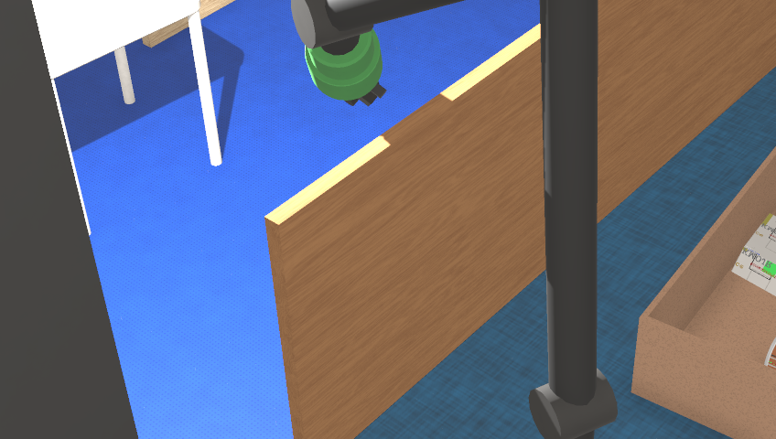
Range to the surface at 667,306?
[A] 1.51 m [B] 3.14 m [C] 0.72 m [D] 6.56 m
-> [A] 1.51 m
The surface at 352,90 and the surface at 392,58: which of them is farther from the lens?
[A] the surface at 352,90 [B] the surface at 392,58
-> [B] the surface at 392,58
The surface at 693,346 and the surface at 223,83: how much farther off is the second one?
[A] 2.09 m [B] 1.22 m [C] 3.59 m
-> [A] 2.09 m
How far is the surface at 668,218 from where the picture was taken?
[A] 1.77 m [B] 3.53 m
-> [A] 1.77 m
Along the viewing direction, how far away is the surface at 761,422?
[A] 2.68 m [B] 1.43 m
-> [B] 1.43 m
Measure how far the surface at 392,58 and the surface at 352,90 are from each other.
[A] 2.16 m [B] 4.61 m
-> [A] 2.16 m
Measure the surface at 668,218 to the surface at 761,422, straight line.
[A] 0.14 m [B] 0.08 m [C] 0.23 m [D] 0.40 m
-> [D] 0.40 m
